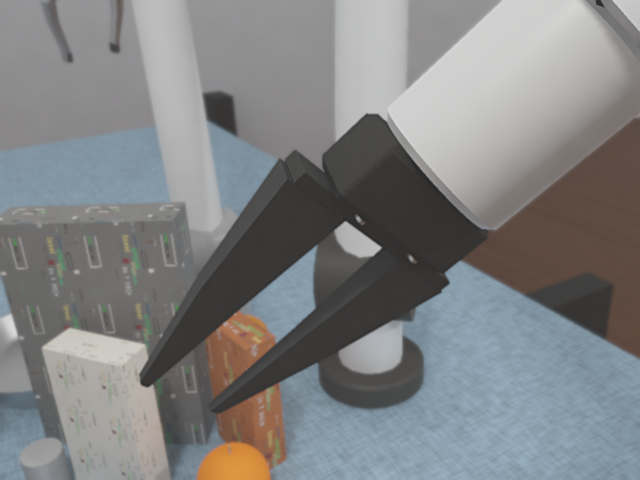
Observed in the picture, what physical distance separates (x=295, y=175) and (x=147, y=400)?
0.487 m

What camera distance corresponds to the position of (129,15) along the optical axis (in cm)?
343.1

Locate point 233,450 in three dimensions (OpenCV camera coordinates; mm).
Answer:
(-86, 210, 650)

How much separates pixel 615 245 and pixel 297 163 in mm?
3089

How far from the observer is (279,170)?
0.760 ft

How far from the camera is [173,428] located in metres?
0.752

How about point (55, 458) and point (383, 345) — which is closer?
point (55, 458)

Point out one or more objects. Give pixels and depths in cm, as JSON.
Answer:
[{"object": "box", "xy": [257, 411], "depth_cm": 67.8}]

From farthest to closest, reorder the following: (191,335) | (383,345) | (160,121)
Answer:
1. (160,121)
2. (383,345)
3. (191,335)

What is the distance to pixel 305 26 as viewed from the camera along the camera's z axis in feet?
12.499

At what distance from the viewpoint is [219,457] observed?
64.3cm

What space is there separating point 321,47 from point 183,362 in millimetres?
3433

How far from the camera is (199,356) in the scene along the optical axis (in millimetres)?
733

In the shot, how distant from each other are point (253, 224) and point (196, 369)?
0.519 meters

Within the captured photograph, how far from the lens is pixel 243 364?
65.7 cm

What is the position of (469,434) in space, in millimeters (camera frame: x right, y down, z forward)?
(173, 225, 753)

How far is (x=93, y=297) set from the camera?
2.251 ft

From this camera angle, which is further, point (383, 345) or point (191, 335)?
point (383, 345)
